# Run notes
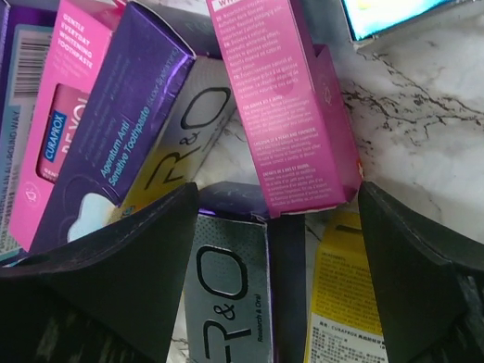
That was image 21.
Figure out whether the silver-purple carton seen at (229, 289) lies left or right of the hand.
Left
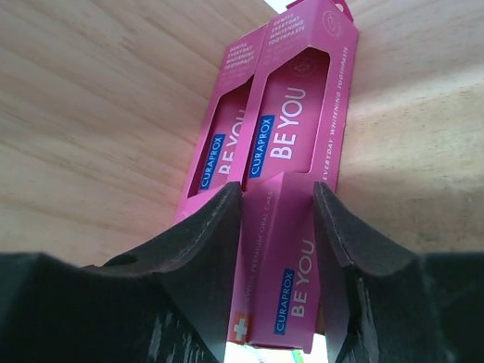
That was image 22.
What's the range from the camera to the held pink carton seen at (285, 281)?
About 129 mm
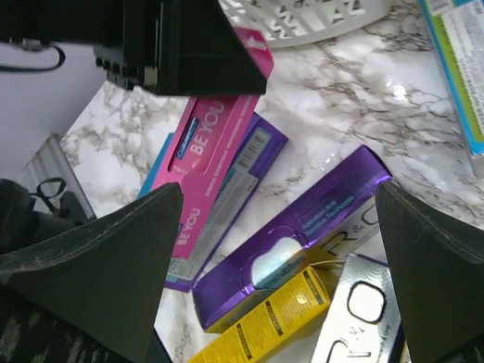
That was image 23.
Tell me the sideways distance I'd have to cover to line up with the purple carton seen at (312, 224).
Right 22 mm
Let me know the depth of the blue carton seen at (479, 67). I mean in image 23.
About 259 mm
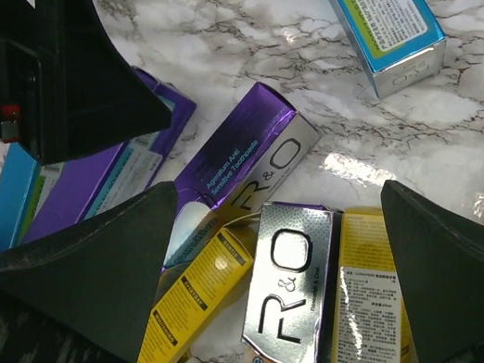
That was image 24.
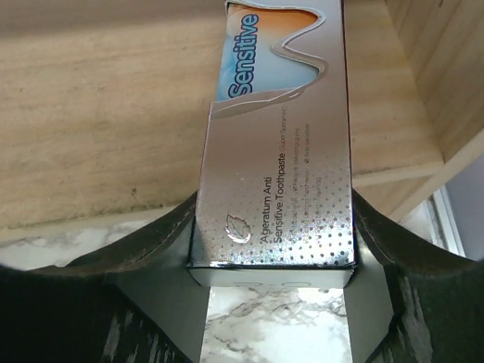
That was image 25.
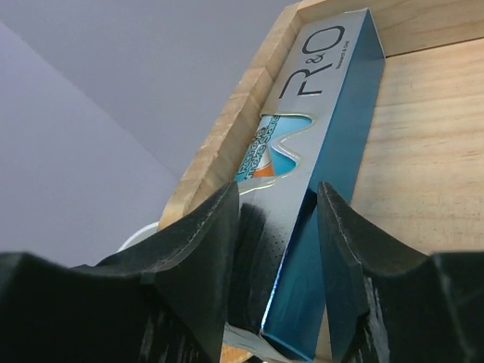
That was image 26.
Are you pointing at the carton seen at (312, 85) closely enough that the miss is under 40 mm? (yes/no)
Yes
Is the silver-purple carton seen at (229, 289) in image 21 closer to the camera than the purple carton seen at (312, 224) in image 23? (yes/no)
Yes
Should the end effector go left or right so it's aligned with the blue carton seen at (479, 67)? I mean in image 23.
Right
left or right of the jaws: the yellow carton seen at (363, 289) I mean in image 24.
Right
